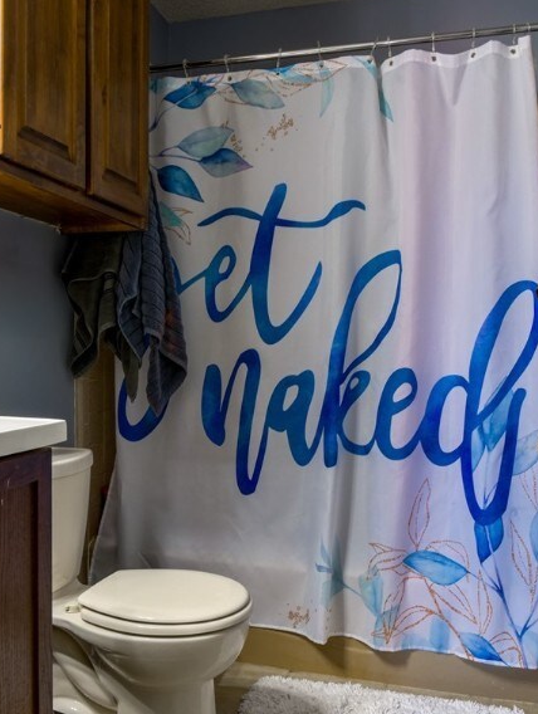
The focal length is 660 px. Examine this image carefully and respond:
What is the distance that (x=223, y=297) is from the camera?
2.21 meters

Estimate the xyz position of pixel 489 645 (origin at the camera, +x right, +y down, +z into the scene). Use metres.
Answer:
(0.66, 0.87, 1.99)

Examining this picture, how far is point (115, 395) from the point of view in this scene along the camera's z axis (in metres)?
2.32

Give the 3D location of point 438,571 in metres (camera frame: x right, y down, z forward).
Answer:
(0.52, 0.66, 2.04)

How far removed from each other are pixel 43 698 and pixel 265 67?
7.54 feet

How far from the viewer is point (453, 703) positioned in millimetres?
1954

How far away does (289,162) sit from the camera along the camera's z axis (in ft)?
7.07

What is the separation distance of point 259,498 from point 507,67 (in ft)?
4.99

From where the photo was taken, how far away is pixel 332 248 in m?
2.11

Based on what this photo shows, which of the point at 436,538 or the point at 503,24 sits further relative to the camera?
the point at 503,24

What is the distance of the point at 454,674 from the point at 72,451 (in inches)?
53.1

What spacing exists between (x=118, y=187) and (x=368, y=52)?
1.14 m

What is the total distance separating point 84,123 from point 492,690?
78.5 inches

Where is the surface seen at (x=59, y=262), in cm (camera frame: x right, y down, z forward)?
(-66, -30, 207)

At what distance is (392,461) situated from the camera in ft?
6.75

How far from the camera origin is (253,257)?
7.16 ft

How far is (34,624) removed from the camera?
108 cm

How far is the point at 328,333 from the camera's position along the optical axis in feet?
6.94

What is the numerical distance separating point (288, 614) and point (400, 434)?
699 mm
